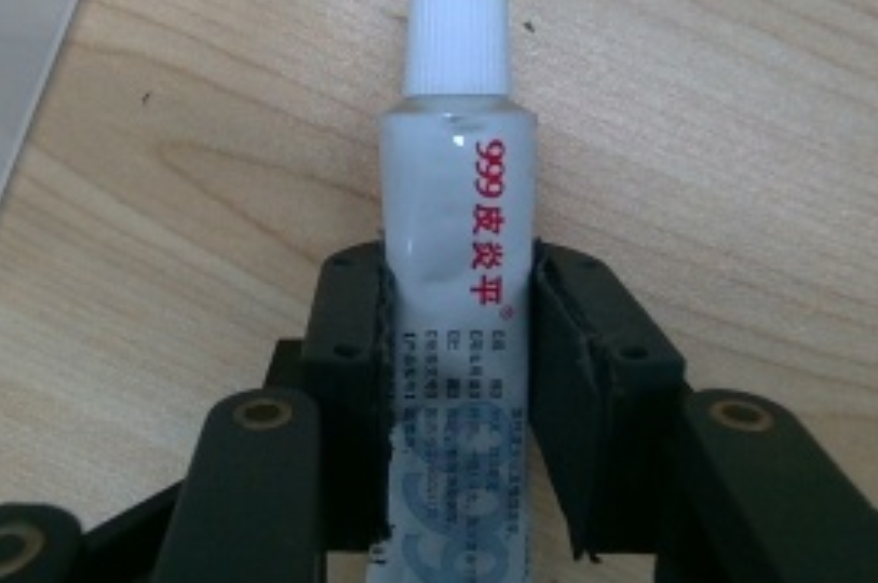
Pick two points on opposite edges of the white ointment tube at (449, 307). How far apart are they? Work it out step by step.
Real size ≈ 1.6 cm
Opposite edges: (394, 307), (527, 309)
Size in the image = √((527 - 394)² + (309 - 307)²) = 133 px
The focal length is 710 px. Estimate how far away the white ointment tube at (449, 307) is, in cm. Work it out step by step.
Depth = focal length × real size / size in the image = 710 × 1.6 / 133 = 8.5 cm
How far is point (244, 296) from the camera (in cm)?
11.6
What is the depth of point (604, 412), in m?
0.073
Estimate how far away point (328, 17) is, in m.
0.111
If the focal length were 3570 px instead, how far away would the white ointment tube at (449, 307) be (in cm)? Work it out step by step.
Depth = focal length × real size / size in the image = 3570 × 1.6 / 133 = 42.9 cm
